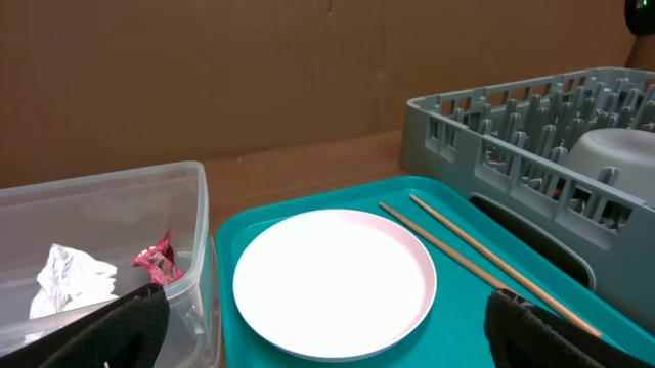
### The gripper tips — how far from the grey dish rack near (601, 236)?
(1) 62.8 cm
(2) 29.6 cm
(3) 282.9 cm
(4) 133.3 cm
2

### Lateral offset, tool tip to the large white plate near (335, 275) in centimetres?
right 0.7 cm

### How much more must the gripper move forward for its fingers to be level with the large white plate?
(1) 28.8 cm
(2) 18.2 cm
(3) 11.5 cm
2

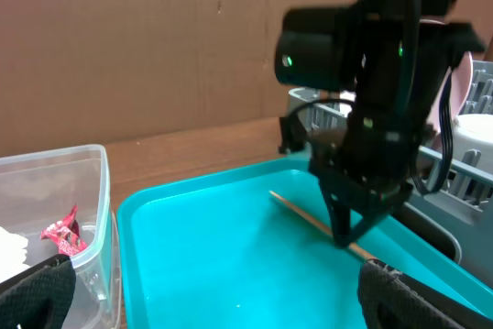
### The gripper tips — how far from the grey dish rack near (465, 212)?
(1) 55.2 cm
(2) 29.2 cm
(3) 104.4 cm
2

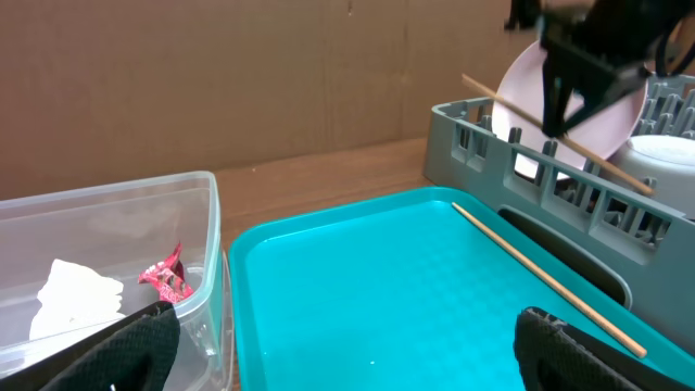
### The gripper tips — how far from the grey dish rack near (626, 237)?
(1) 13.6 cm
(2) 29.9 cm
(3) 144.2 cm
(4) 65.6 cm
2

